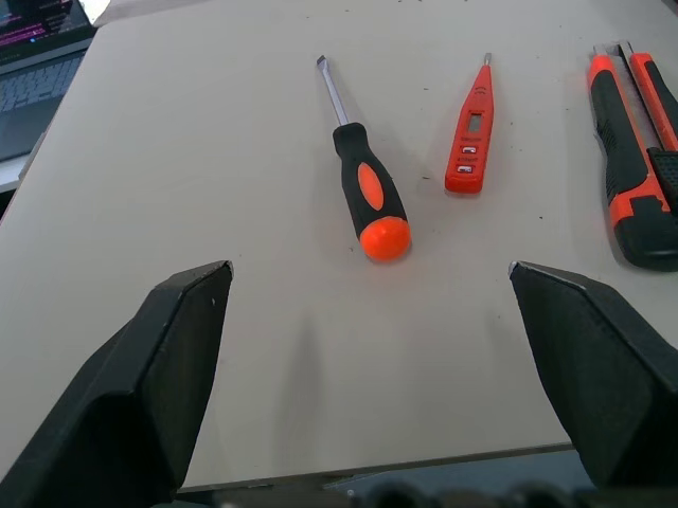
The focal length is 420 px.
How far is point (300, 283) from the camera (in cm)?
18.2
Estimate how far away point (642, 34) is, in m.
0.231
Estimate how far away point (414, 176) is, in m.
0.204
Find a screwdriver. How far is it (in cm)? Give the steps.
Pixel: (464, 174)
Endpoints: (459, 120), (492, 126)
Span in the image = √((492 − 459)² + (126 − 120)²) = 34 px
Real span ≈ 1.6 cm
Depth = focal length × real span ÷ span in the image = 420 × 1.6 ÷ 34 = 19.8 cm
